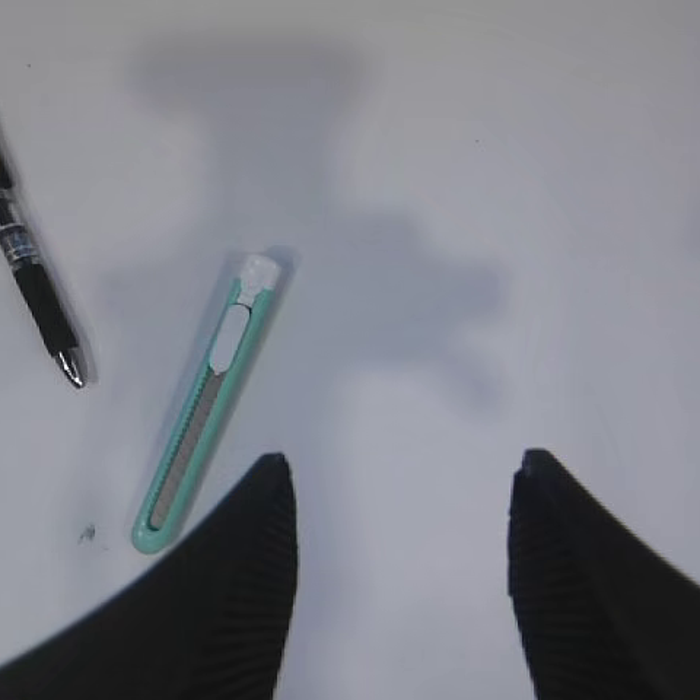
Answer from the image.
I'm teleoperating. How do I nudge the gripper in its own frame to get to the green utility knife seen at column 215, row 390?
left 0.073m, down 0.072m and forward 0.156m
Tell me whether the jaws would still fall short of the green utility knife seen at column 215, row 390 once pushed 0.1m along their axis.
yes
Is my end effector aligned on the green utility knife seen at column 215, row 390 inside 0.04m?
no
